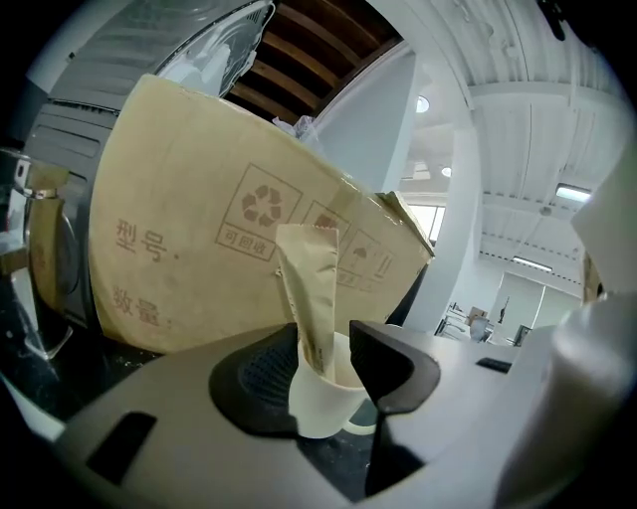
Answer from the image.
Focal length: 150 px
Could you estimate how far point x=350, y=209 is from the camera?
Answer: Around 0.16m.
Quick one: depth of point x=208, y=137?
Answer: Estimated at 0.08m.
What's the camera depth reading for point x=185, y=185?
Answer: Close to 0.09m.
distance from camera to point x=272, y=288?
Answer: Somewhere near 0.15m.
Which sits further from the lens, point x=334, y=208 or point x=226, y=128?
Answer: It's point x=334, y=208.
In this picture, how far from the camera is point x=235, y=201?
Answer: Close to 0.11m.
